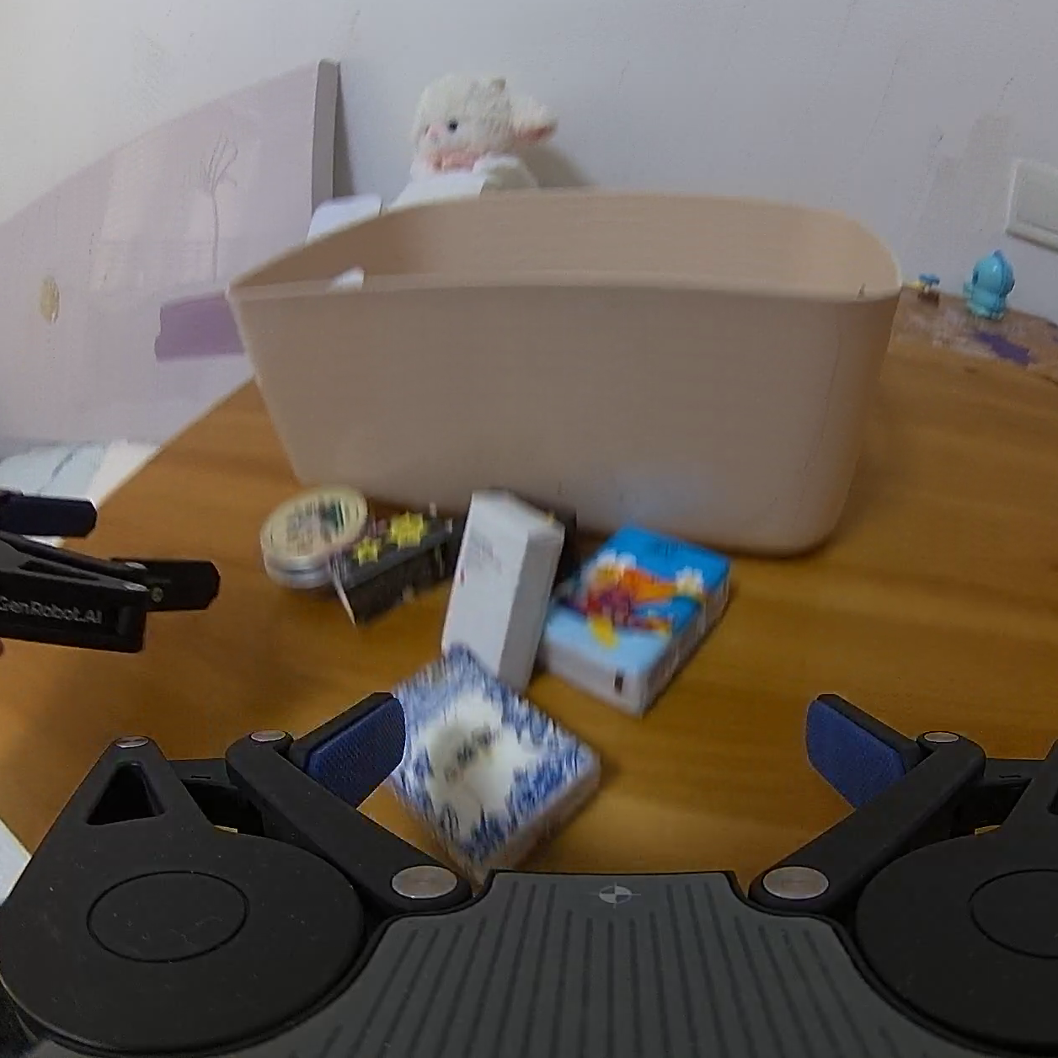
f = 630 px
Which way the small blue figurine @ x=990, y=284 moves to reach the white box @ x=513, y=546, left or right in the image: left.
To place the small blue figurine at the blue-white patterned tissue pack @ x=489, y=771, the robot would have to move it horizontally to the left in the image.
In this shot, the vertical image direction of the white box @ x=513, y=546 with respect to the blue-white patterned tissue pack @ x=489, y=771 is up.
